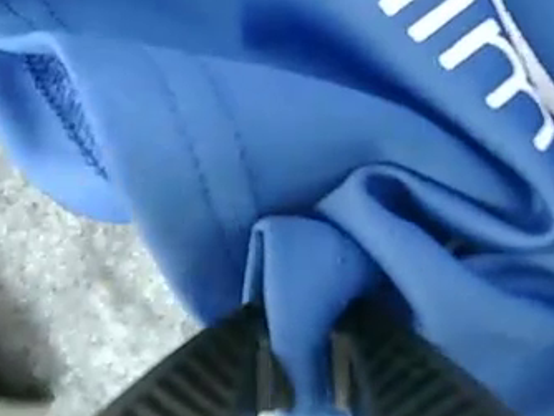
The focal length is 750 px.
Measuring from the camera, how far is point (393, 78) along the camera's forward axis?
4.91 inches

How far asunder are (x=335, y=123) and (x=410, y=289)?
1.16 inches

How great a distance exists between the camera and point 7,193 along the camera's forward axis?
162 millimetres

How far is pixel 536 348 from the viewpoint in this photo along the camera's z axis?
0.121m

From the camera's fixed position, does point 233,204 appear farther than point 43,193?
No

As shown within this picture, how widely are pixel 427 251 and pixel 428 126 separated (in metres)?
0.021

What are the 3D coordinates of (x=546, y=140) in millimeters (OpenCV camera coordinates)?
(44, -11, 118)

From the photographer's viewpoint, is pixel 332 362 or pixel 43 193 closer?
pixel 332 362

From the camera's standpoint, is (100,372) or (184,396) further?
(100,372)

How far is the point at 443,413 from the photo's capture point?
0.098 meters

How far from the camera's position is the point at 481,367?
12.1cm

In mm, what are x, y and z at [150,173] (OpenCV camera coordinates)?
(-20, -6, 122)

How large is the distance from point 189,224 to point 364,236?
0.095 feet

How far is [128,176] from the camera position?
0.122 m

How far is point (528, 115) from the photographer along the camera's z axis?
11.8 cm

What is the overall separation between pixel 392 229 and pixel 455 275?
0.49 inches

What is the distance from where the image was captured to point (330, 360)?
0.124m
